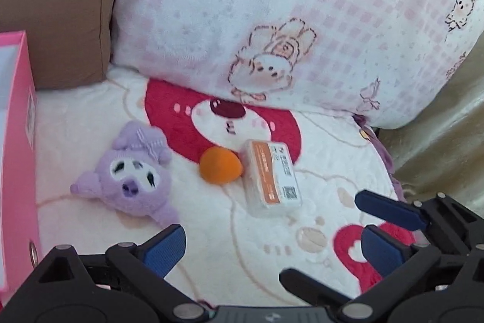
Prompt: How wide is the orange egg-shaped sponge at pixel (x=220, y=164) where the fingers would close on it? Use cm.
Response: 4.6 centimeters

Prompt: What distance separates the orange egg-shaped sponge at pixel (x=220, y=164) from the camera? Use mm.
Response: 304 millimeters

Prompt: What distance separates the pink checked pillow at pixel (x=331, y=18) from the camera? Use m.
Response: 0.335 meters

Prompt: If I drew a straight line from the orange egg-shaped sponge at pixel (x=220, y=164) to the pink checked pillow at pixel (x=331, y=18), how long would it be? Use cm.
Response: 23.1 centimeters

